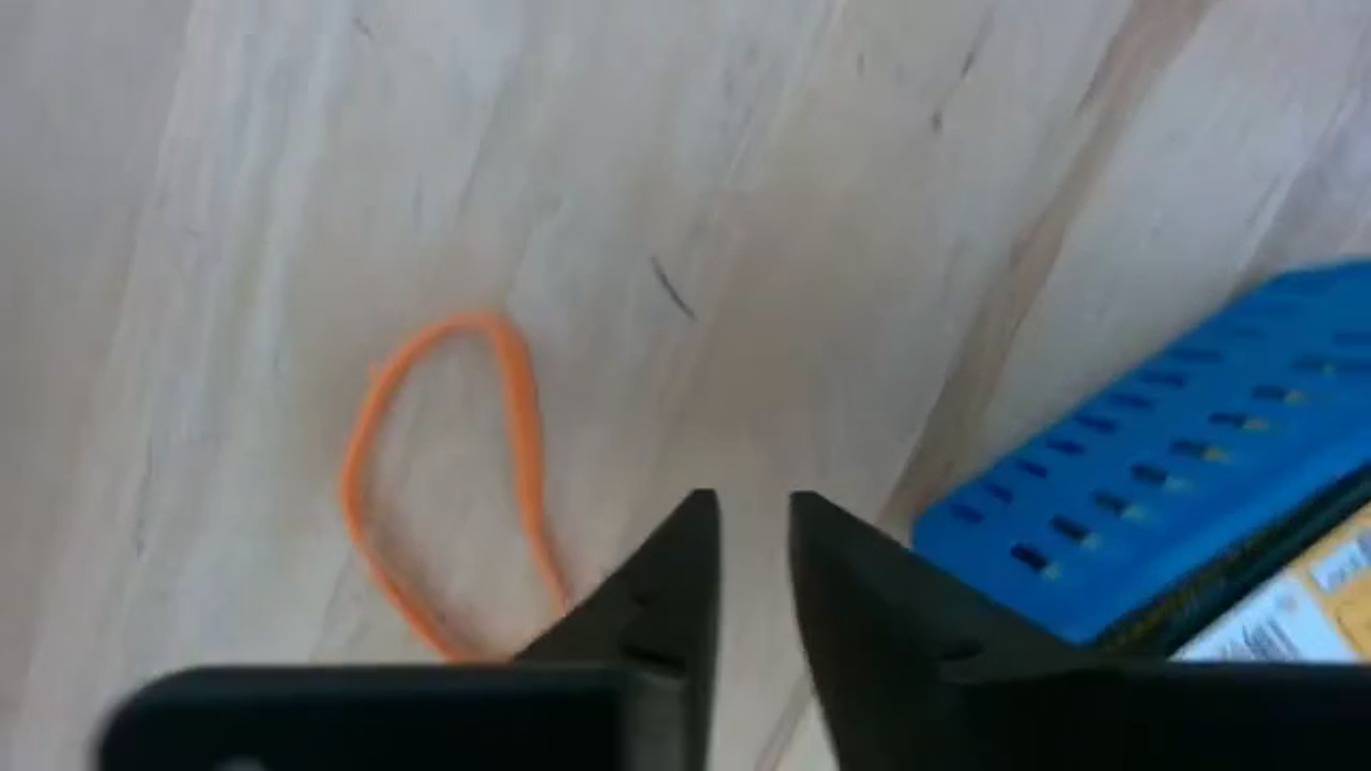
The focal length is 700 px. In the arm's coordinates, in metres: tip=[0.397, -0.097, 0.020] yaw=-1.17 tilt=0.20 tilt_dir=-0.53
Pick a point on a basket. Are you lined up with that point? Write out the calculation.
Basket: pixel (1155, 493)
Going straight down, the gripper lands at: (725, 467)
Gap right in the image ≈ 0.056 m
Gap up in the image ≈ 0.006 m (as if seen from straight overhead; perspective puts the point's pixel below the landing spot)
Image right, in the arm's axes = (cos(yaw), sin(yaw)) = (cos(-1.17), sin(-1.17)) = (0.390, -0.921)
Image up, in the arm's axes = (-sin(yaw), cos(yaw)) = (0.921, 0.390)
Move = gap right × image right + gap up × image up = 0.056 × (0.390, -0.921) + 0.006 × (0.921, 0.390) = (0.027, -0.049) m
Goal = tip + move = (0.397, -0.097) + (0.027, -0.049) = (0.424, -0.146) m
Distance to move = √(0.027² + (-0.049)²) = 0.056 m
Lined up (within 0.02 m)? 0.056 ≥ 0.02, so no
